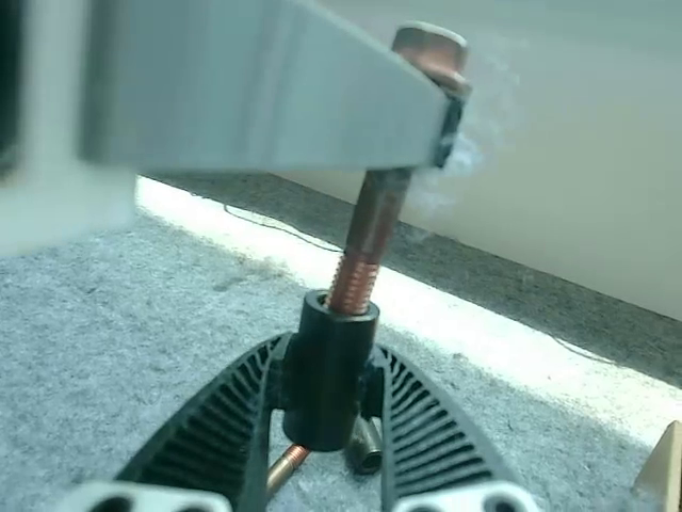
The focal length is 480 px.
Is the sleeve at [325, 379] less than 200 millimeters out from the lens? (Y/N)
Y
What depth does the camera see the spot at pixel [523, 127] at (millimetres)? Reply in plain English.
The spot at pixel [523, 127] sits about 434 millimeters away.
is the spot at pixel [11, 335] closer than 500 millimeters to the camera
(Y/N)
Y
